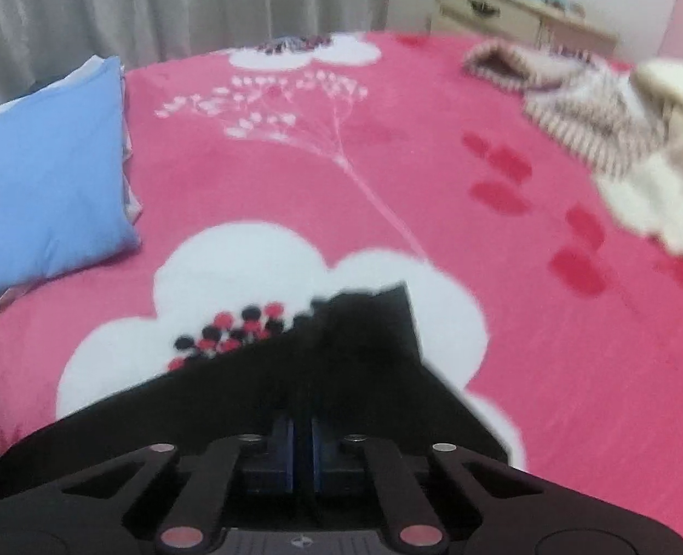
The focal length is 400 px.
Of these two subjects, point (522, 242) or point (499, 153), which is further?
point (499, 153)

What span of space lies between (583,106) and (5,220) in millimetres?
588

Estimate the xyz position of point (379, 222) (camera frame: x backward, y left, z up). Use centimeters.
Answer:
(-27.5, -2.6, 3.7)

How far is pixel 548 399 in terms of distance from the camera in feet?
0.638

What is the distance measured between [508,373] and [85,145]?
340mm

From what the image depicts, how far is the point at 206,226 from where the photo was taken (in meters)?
0.258

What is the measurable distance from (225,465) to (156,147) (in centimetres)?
31.1

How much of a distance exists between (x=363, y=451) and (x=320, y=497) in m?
0.015

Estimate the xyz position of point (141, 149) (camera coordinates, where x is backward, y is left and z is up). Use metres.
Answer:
(-0.311, 0.168, 0.115)

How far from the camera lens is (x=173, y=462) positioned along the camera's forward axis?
0.076m

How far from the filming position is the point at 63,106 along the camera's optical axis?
306mm

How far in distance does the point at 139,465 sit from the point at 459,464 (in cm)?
6.7

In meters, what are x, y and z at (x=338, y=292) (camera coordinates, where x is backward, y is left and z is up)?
(-0.233, 0.002, -0.008)

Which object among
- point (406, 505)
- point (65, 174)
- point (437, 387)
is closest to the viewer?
point (406, 505)

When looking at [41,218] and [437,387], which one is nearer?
[437,387]

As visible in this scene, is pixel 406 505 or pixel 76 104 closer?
pixel 406 505

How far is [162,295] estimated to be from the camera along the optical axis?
222 millimetres

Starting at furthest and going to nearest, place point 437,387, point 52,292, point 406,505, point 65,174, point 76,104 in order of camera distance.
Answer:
point 76,104, point 65,174, point 52,292, point 437,387, point 406,505

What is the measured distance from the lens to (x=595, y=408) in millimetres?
192

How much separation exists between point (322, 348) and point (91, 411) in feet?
0.380

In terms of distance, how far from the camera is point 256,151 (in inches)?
12.39

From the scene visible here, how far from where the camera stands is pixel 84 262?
0.227m

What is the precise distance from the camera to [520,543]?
0.048 m
